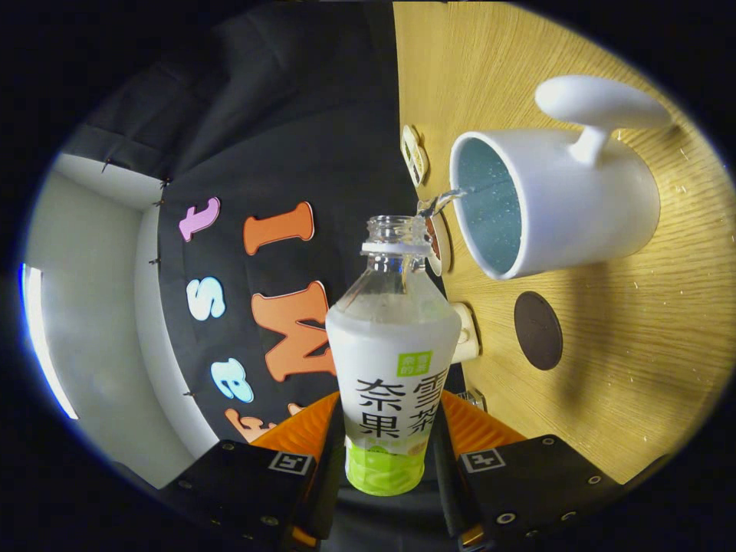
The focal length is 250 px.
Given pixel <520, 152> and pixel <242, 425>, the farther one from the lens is pixel <242, 425>.
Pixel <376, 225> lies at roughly 4 inches from the camera.
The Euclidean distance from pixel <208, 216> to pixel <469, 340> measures 45 inches.
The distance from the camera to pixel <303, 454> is 3 inches.
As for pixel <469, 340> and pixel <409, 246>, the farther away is pixel <469, 340>.
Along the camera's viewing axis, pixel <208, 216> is 38 inches out.
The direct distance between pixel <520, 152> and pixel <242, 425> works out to 52 inches.
